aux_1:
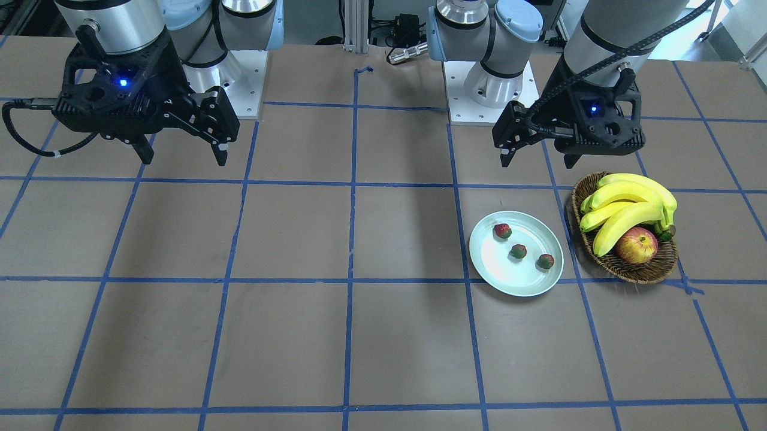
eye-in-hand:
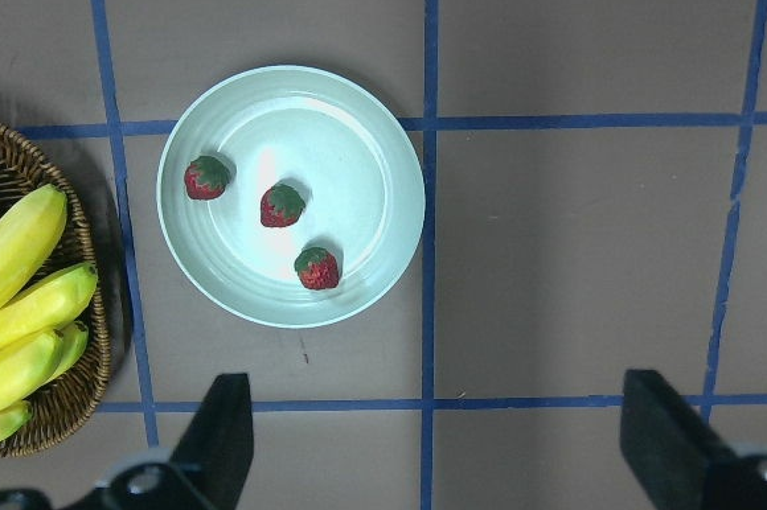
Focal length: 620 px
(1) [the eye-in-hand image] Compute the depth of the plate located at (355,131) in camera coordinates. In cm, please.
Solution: ~45.4 cm.
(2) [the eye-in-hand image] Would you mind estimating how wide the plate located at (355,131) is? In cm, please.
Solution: ~19.4 cm.
